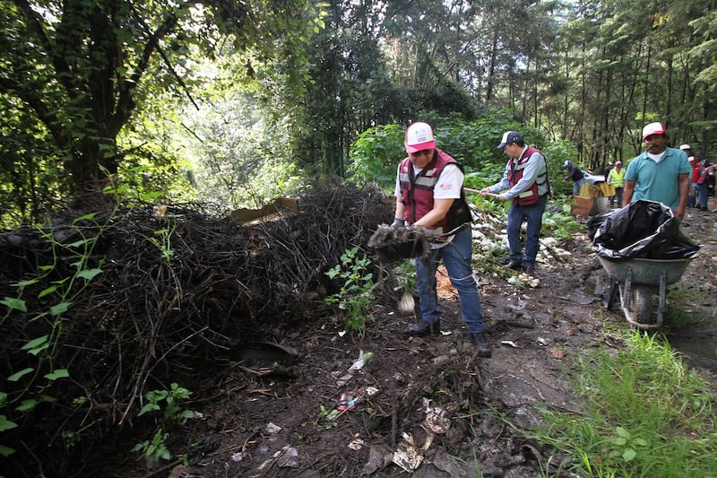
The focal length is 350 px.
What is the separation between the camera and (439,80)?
627 inches

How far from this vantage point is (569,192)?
1136cm

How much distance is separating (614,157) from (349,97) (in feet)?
75.2

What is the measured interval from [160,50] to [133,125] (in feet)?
7.41

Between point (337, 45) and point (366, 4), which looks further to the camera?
point (366, 4)

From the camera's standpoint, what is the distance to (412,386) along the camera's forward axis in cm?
261

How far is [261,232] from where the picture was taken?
4008mm

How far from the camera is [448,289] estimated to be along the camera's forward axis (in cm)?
467

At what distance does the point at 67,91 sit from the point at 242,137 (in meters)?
14.1

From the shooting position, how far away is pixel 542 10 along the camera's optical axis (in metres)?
19.4

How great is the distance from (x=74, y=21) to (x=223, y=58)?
3.24 metres

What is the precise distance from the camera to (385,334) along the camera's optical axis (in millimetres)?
3498

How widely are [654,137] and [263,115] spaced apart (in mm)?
14429

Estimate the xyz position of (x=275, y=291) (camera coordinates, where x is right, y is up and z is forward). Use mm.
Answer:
(-856, -537, 3580)

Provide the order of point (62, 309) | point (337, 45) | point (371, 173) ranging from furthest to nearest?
1. point (337, 45)
2. point (371, 173)
3. point (62, 309)

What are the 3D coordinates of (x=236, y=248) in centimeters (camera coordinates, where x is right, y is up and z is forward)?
(-123, -10, 347)

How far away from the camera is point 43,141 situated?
4219mm

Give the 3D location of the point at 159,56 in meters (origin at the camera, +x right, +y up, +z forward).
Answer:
(-3.22, 2.95, 5.59)

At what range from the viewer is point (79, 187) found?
420cm

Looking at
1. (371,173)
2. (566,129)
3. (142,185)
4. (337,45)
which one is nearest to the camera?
(142,185)

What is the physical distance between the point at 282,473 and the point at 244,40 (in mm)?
5767

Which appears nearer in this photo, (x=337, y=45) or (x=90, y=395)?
(x=90, y=395)

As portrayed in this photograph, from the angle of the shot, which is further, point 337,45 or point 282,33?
point 337,45
